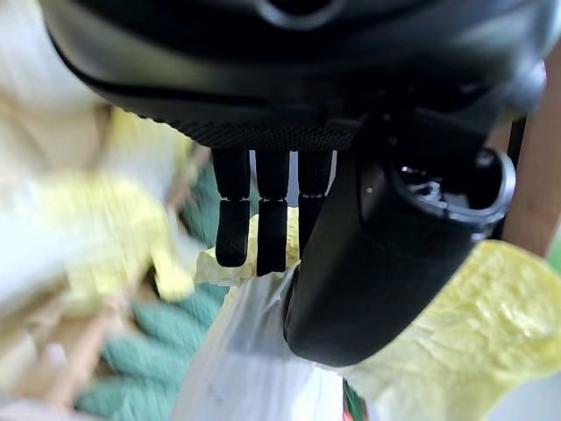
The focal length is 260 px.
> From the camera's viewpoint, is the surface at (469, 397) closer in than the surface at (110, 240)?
Yes
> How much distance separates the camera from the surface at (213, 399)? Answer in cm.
Approx. 9.3 cm
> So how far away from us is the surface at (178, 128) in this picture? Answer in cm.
Approx. 7.5 cm
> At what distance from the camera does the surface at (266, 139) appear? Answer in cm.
Approx. 8.6 cm
